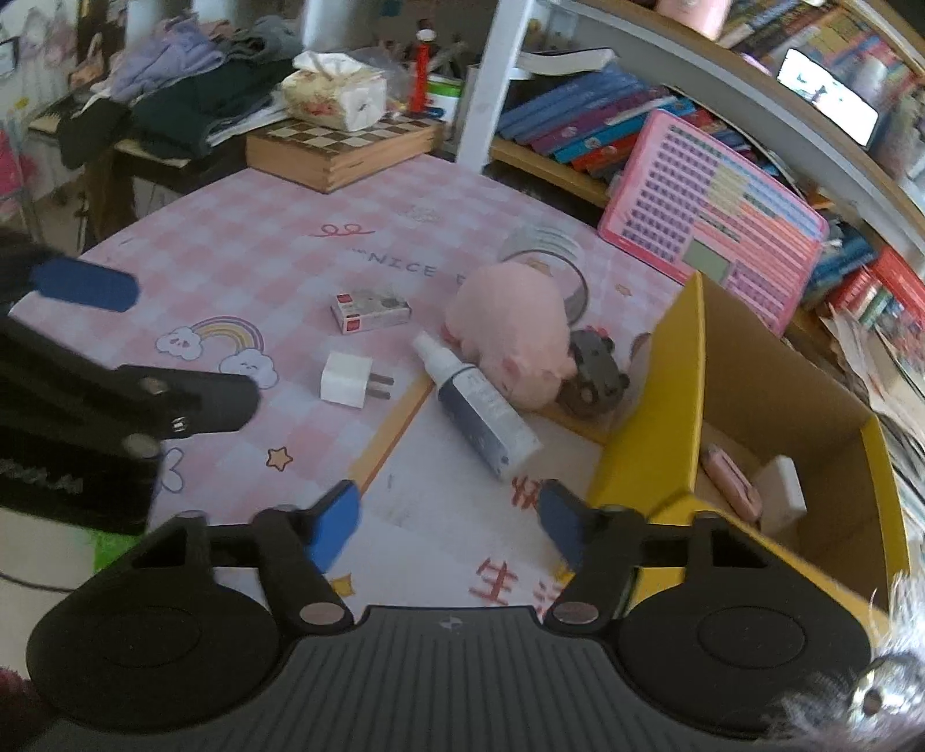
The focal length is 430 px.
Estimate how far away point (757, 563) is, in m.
0.063
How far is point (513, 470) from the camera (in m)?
0.247
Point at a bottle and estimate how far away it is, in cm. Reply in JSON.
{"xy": [489, 424], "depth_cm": 25.4}
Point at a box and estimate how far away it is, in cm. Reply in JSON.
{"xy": [364, 309], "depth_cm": 31.6}
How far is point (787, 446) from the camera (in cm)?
31.0
